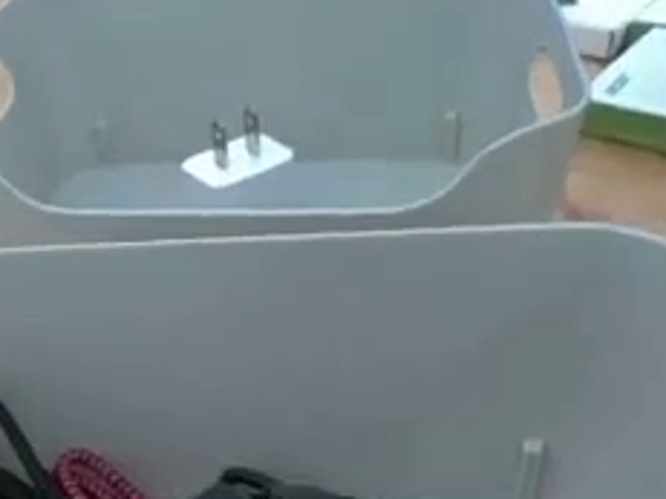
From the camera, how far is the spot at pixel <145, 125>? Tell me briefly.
Around 38.3 centimeters.
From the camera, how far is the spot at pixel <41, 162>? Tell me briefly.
Around 36.2 centimeters.
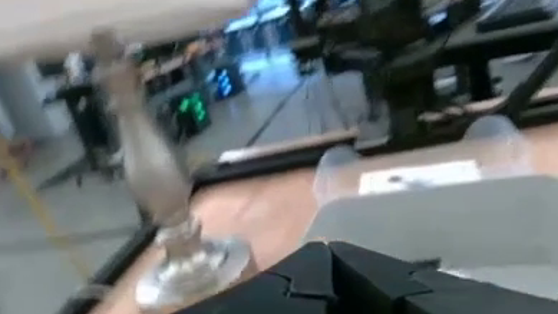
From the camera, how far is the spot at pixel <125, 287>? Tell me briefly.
Around 52.7 centimeters.
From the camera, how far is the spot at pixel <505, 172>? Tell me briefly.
Around 42.3 centimeters.
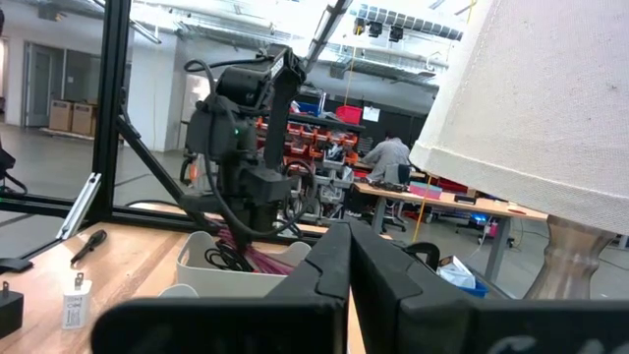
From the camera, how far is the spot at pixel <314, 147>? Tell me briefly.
Around 241.9 centimeters.
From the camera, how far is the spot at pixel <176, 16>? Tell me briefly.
Around 453.3 centimeters.
